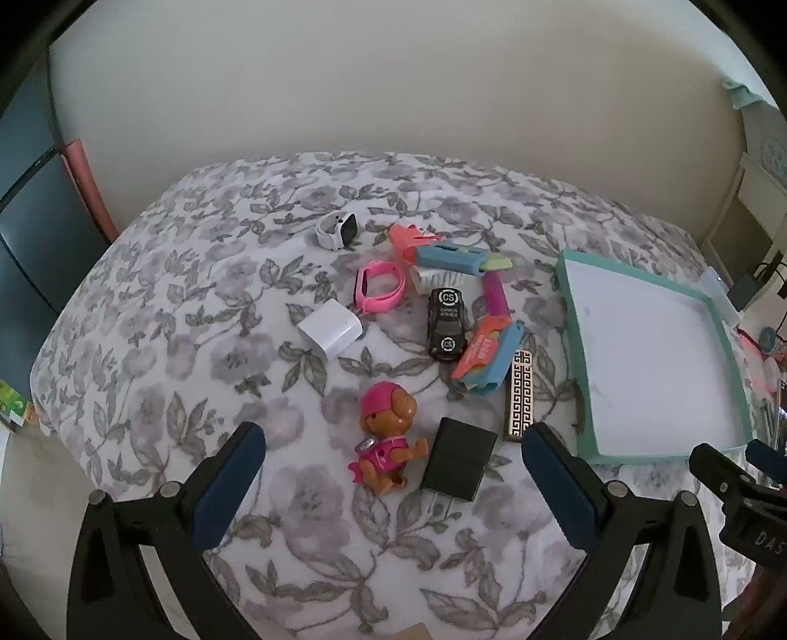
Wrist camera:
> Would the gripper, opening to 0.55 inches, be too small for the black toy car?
yes
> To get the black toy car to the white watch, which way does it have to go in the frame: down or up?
up
